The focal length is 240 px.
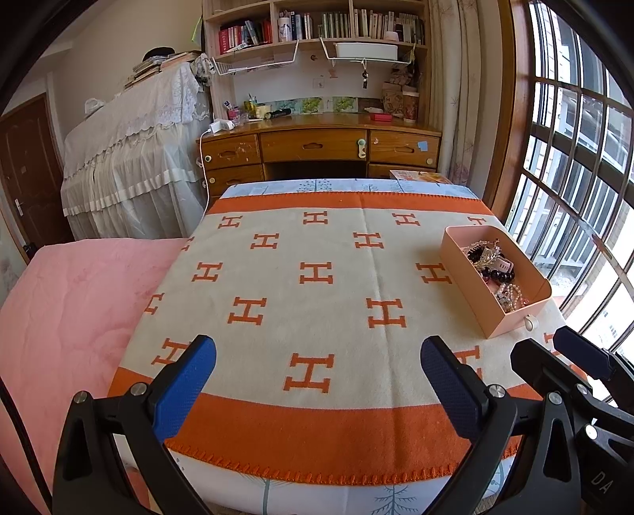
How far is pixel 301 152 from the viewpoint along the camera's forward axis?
1.029 metres

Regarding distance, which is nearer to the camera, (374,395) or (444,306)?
(374,395)

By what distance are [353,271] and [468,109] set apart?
3.232 feet

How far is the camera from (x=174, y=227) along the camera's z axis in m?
1.254

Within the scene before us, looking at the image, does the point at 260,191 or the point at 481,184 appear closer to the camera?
the point at 260,191

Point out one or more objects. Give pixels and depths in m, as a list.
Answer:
- wooden bench (317, 144): 0.995 m

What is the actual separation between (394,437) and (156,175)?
1.415 metres

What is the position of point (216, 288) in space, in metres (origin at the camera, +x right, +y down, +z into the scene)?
(-0.145, 0.028, 0.336)

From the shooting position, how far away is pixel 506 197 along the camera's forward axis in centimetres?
73.4

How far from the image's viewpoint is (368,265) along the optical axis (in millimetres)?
351

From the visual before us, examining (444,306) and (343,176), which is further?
(343,176)

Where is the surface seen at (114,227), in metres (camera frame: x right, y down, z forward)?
(-1.372, -0.284, 1.225)

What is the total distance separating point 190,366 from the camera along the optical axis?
0.276ft

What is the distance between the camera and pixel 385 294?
1.010ft

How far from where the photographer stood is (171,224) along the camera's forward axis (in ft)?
4.075

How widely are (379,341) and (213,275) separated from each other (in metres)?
0.260

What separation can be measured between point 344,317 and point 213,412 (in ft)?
0.607

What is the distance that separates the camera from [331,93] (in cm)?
123.4
